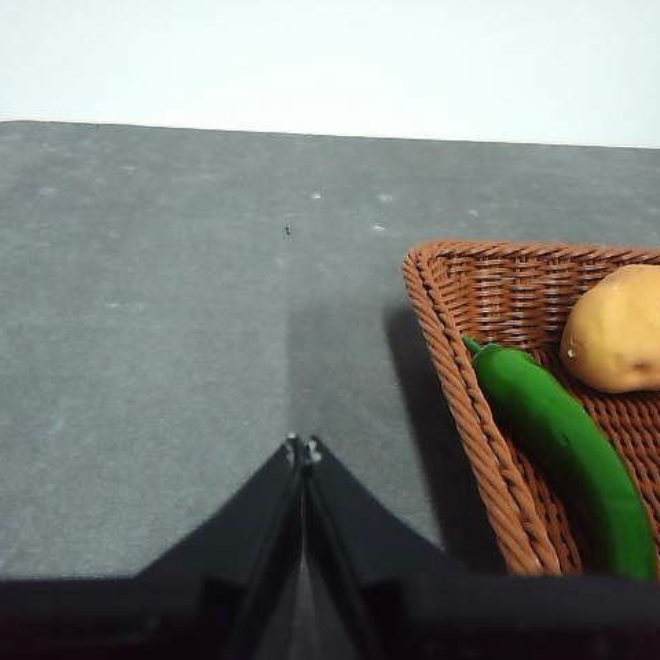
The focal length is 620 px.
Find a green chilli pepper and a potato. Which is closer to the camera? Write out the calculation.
Green chilli pepper: at (568, 446), depth ~ 25.5 cm
Potato: at (646, 329), depth ~ 29.4 cm
Comparison: 25.5 < 29.4
Answer: green chilli pepper
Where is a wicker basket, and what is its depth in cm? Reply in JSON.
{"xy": [458, 345], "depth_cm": 27.1}
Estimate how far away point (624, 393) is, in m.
0.326
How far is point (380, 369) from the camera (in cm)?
35.6
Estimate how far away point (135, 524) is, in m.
0.257
